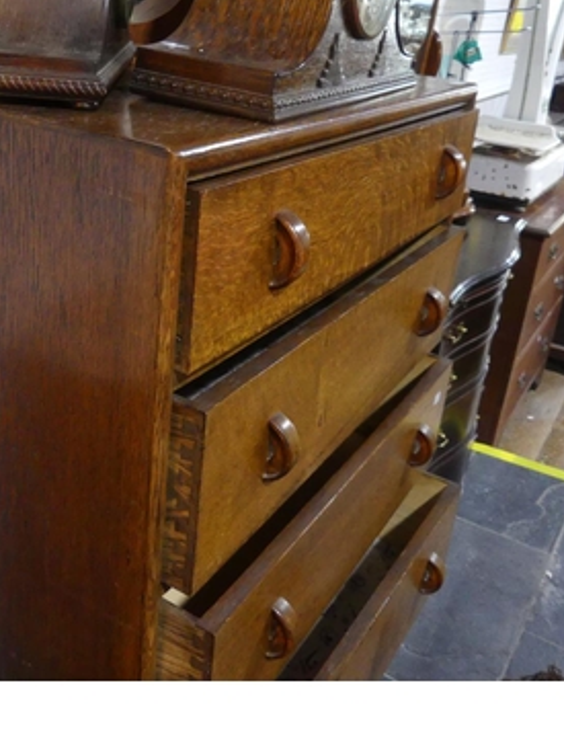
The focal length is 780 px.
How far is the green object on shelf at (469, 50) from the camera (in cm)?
208.4
